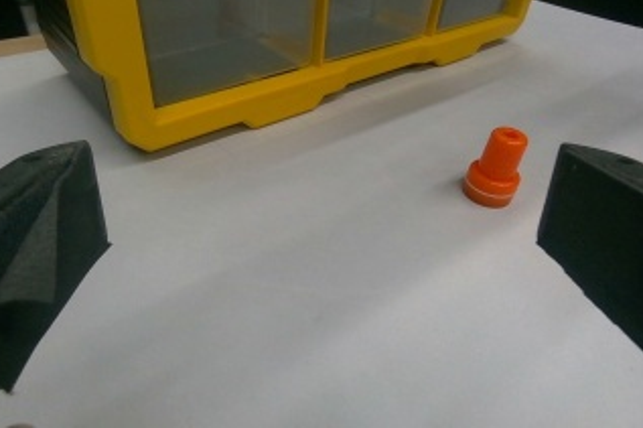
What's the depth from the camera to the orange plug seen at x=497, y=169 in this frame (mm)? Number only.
218
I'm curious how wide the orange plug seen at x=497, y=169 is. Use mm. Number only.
21
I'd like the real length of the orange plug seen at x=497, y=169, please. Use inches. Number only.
1.6
